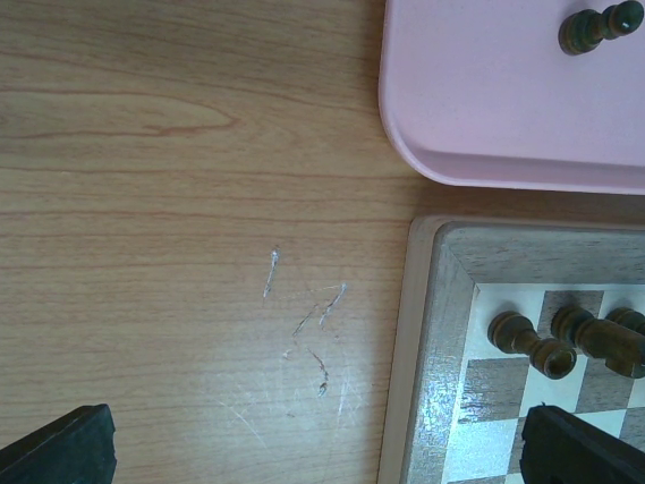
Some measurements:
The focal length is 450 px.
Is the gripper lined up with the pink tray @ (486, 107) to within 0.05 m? No.
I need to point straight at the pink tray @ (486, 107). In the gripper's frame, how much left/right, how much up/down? Right 0.068 m; up 0.058 m.
